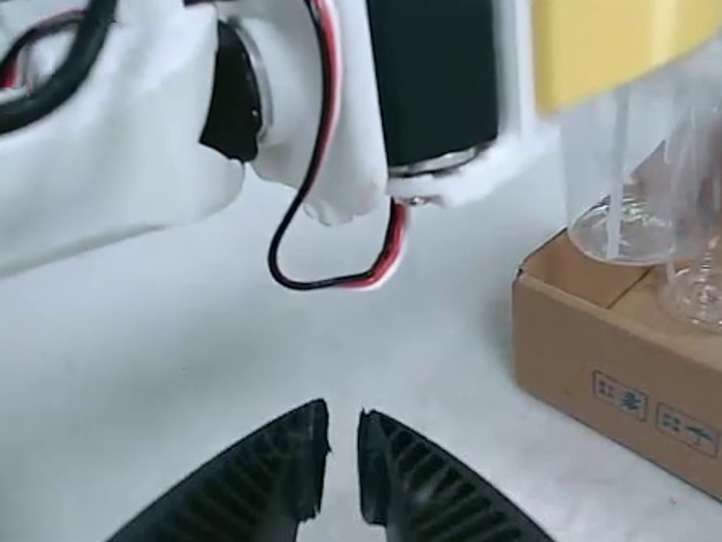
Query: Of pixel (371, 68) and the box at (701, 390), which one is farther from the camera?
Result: The box at (701, 390) is farther.
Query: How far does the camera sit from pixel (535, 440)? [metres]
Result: Estimated at 0.256 metres.
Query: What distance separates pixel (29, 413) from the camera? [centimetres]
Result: 31.2 centimetres or so.
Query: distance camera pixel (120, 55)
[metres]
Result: The depth is 0.112 metres.
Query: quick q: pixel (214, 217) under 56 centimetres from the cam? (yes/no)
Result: Yes.
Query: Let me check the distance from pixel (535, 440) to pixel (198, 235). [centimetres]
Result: My estimate is 22.6 centimetres.
